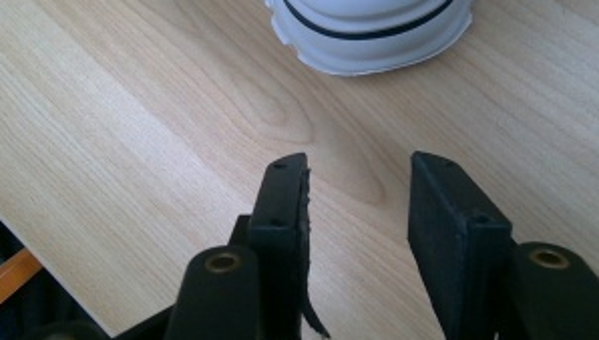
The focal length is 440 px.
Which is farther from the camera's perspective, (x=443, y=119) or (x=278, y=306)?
(x=443, y=119)

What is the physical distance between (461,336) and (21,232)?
19.6 cm

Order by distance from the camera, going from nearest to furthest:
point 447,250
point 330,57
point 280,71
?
point 447,250, point 330,57, point 280,71

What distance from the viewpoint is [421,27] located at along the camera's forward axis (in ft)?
0.456

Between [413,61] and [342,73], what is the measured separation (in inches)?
1.00

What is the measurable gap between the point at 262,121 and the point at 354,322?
0.287ft

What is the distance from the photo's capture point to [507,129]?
160 mm

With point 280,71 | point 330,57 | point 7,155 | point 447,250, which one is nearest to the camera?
point 447,250

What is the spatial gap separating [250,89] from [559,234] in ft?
0.431

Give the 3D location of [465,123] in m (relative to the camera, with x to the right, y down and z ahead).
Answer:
(0.063, -0.018, 0.163)

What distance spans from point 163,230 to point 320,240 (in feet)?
0.217

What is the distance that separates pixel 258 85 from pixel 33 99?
0.104 meters

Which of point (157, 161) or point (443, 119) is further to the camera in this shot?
point (157, 161)

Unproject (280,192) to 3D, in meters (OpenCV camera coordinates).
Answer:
(-0.004, 0.004, 0.087)

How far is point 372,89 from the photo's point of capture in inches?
6.70

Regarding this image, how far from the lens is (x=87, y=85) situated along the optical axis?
195mm

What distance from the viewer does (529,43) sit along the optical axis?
0.159 m

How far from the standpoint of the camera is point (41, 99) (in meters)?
0.199

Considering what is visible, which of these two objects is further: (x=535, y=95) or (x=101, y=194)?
(x=101, y=194)

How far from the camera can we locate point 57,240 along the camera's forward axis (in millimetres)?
196

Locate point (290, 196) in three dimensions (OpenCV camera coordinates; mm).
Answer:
(-2, 5, 86)

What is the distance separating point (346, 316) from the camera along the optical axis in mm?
171

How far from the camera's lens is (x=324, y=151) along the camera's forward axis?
174 mm
